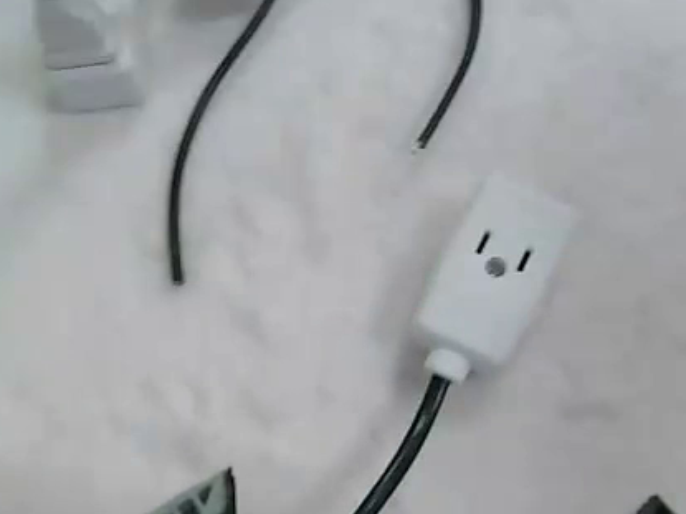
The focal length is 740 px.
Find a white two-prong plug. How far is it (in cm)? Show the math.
Position in the image: (490, 281)
Opposite edges: (443, 375), (535, 192)
Size in the image = sqrt((535 - 443)^2 + (375 - 192)^2) = 205 px
True size: about 6.2 cm
Depth = focal length * true size / size in the image = 740 * 6.2 / 205 = 22.4 cm
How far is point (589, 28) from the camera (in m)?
0.233
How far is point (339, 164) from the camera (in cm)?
24.1
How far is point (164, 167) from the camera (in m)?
0.254
